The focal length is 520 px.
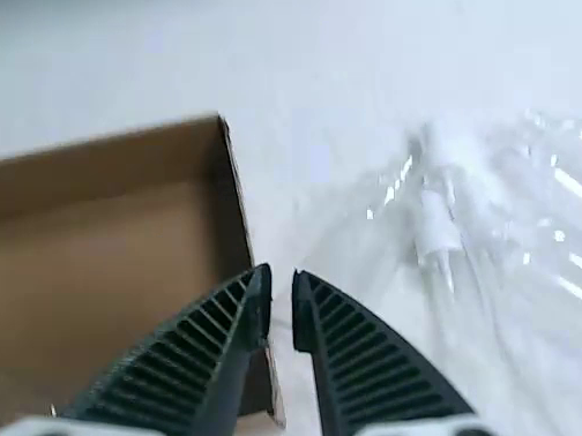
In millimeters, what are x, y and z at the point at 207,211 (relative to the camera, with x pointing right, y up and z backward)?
(-52, 4, -323)

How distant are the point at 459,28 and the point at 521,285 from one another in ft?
0.681

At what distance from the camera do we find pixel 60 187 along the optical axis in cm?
30.8

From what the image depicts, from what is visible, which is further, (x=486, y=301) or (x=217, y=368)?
(x=486, y=301)

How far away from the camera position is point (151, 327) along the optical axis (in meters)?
0.285

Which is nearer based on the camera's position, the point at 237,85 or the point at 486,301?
the point at 486,301

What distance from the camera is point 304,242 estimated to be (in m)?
0.300

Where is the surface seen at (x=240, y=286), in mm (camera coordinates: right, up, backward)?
(-12, -16, -125)

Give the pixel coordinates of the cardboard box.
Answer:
[236, 213]

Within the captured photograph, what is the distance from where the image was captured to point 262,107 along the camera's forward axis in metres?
0.358

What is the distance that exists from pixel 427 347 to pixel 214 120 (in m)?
0.163

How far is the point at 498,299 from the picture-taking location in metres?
0.272

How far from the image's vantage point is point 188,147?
299 millimetres

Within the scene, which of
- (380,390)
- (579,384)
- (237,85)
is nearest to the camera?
(380,390)

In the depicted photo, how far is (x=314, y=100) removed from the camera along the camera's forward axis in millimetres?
357

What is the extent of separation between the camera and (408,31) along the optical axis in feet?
1.267

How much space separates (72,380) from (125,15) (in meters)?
0.297

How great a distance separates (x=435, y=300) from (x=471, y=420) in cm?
20.4
